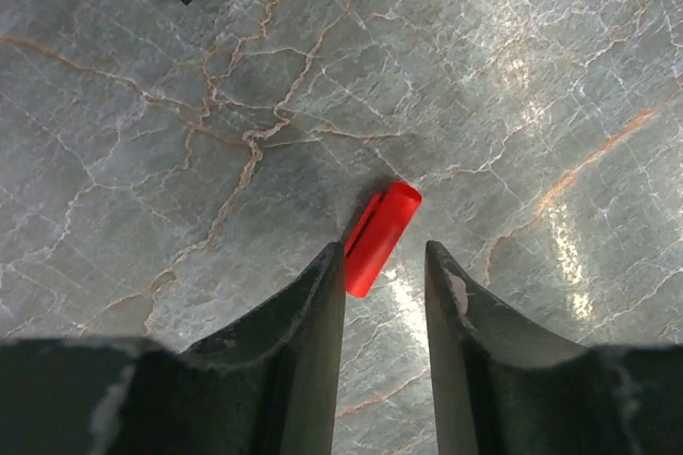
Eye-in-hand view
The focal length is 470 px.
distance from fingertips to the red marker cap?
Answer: About 14mm.
